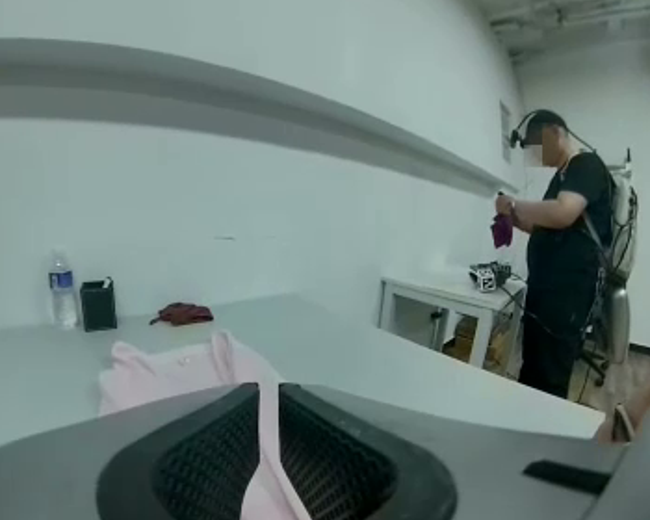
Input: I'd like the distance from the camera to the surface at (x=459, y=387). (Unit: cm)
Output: 53.6
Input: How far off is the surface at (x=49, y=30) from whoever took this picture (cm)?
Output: 31.5
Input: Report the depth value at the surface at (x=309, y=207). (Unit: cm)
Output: 108.6
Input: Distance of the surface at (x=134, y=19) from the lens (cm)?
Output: 44.2
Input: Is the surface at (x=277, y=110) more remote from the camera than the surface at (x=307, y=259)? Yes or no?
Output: no
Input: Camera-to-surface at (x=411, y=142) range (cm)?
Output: 137.9
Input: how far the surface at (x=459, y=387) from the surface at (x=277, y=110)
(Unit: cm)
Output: 98.2
